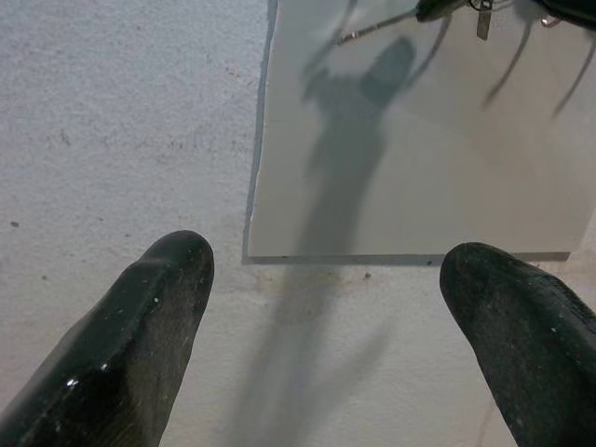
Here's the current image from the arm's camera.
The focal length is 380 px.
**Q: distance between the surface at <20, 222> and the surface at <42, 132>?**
~5.0 centimeters

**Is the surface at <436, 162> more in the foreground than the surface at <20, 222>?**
No

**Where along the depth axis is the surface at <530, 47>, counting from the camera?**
The depth is 24.7 centimeters.

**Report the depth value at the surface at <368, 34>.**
I'd say 21.4 centimeters.

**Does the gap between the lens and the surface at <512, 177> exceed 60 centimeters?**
No

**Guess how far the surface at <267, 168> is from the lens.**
About 22.6 centimeters.

